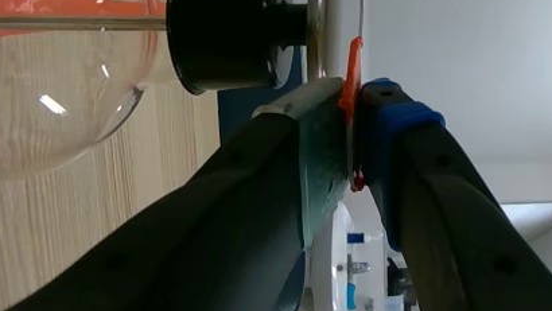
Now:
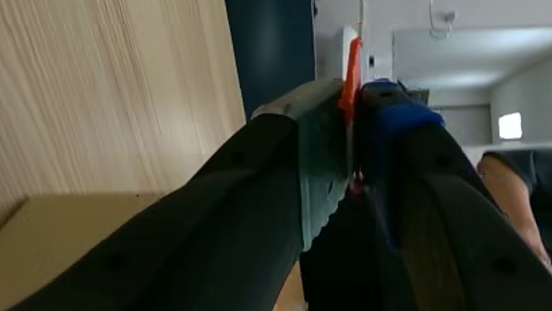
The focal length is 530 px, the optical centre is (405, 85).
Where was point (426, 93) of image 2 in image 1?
hidden
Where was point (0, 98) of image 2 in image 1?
[8, 296]
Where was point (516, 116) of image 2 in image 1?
hidden
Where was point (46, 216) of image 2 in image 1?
out of view
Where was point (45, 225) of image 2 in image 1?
out of view
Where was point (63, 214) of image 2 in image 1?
out of view
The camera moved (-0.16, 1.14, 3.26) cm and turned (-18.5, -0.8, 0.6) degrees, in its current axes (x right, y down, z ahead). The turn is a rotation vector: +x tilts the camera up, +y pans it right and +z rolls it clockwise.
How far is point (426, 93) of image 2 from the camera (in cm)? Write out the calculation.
Match in image 1: hidden, so can't triangulate
Estimated depth ≈ 298.8 cm
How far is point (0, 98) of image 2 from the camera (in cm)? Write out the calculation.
Match in image 1: (8, 296)
Lens distortion: too large to triangulate
Estimated depth ≈ 22.2 cm
